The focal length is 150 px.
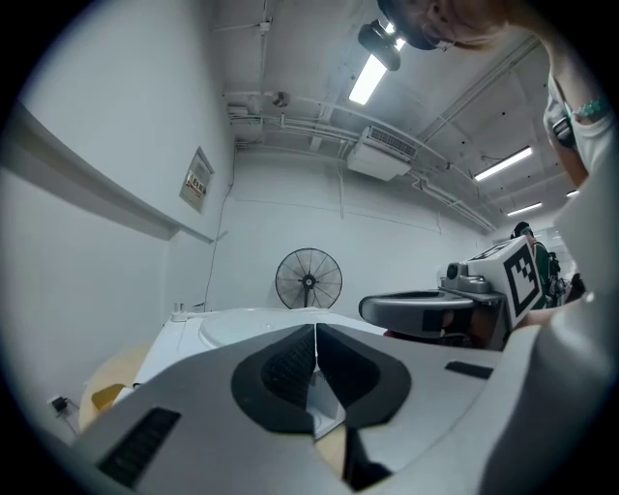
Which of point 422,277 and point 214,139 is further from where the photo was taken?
point 422,277

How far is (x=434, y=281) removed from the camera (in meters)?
2.383

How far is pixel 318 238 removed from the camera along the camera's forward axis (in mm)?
2002

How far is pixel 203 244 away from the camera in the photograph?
1443 mm

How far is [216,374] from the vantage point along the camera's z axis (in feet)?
0.165

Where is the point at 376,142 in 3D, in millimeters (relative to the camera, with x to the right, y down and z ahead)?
(879, -1454, 1603)

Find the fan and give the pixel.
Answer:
(308, 280)

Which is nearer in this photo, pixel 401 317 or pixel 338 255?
pixel 401 317

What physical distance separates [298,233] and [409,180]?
2.527 m

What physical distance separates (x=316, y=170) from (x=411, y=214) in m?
1.966

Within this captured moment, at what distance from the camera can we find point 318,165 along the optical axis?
2.177m

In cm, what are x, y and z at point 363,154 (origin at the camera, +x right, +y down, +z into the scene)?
(73.9, -137.5, 179.4)

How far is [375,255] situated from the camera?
7.060ft

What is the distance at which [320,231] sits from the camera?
2.025 m

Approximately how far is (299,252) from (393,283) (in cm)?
161.5

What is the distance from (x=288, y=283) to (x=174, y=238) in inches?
47.70

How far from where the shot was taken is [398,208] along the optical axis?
2.415 m

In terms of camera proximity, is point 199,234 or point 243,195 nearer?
point 199,234
